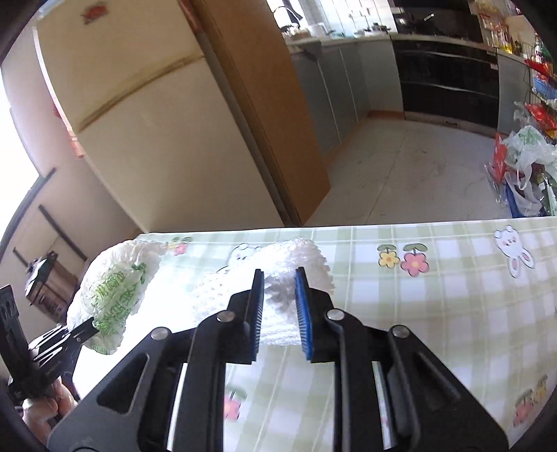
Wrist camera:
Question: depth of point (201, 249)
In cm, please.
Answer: 42.3

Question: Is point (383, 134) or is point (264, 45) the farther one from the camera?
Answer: point (383, 134)

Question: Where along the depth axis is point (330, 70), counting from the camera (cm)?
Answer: 105.6

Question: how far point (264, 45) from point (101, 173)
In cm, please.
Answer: 68.6

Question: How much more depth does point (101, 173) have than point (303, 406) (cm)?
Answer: 23.6

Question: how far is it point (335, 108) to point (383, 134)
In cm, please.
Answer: 50.6

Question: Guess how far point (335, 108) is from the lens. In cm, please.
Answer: 119.8

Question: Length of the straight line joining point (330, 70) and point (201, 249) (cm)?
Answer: 128.3

